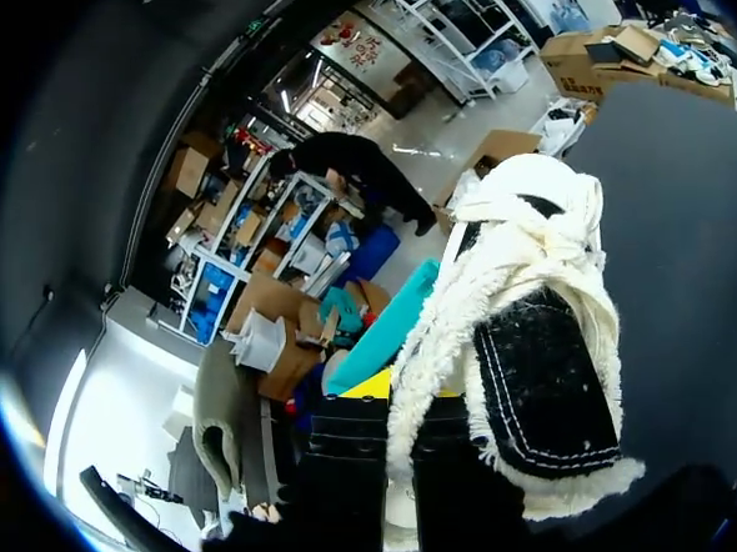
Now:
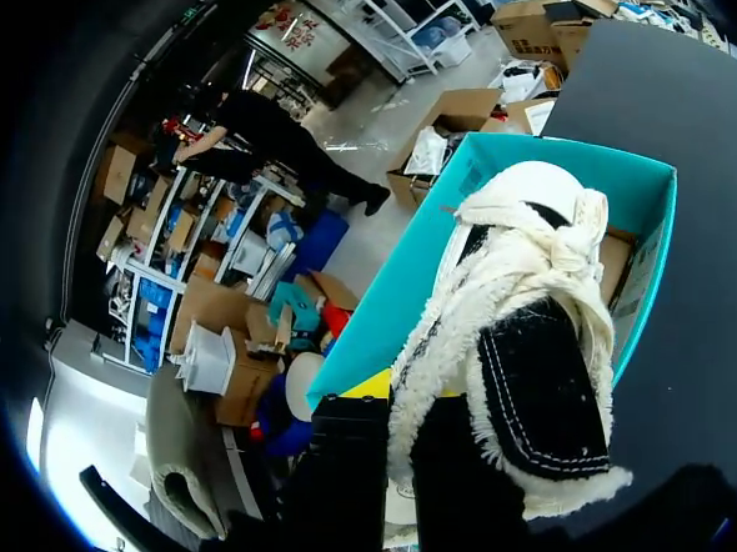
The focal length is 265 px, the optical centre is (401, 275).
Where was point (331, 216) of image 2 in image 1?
[385, 230]
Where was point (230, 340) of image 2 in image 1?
[282, 328]
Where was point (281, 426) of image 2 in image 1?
[312, 406]
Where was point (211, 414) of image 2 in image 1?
[254, 386]
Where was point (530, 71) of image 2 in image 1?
[571, 116]
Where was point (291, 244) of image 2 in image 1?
[347, 252]
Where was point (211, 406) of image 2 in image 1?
[256, 380]
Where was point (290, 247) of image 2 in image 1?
[345, 256]
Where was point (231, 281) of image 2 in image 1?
[289, 276]
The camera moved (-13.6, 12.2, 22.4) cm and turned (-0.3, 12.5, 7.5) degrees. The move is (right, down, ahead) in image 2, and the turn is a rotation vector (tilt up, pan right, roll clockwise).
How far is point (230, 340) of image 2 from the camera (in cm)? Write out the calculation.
Same point in image 1: (282, 328)
Lens distortion: too large to triangulate
Estimated depth ≈ 131.1 cm
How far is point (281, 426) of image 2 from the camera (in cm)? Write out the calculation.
Same point in image 1: (312, 406)
Lens distortion: too large to triangulate
Estimated depth ≈ 112.2 cm
